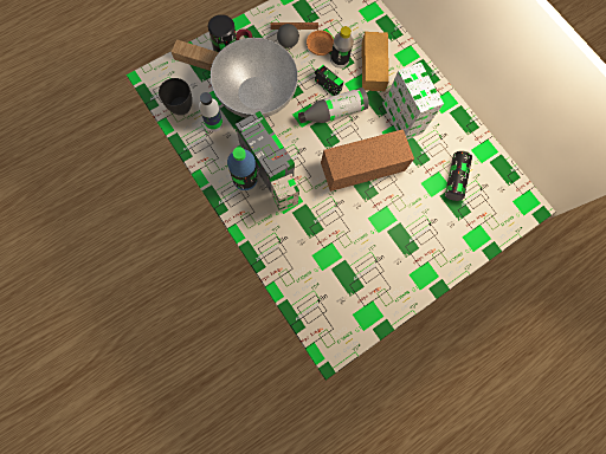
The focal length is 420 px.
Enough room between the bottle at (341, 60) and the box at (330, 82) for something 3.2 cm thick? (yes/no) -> yes
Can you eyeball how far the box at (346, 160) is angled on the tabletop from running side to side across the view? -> about 17 degrees
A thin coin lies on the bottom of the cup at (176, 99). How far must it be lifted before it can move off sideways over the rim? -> about 7.5 cm
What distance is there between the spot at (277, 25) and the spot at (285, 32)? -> about 8.1 cm
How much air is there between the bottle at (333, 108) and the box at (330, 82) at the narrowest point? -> about 1.3 cm
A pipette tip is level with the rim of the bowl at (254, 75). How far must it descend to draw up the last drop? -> about 8.9 cm
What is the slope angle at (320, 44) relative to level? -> about 1 degree
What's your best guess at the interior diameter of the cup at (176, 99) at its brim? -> about 8.3 cm
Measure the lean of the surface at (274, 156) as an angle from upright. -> about 90 degrees
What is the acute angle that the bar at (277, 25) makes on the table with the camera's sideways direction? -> about 2 degrees
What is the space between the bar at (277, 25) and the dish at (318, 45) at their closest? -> about 1.7 cm
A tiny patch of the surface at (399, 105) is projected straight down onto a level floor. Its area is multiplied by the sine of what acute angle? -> about 0 degrees
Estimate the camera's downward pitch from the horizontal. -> about 76 degrees
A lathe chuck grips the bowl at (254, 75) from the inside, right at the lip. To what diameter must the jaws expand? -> about 23.6 cm
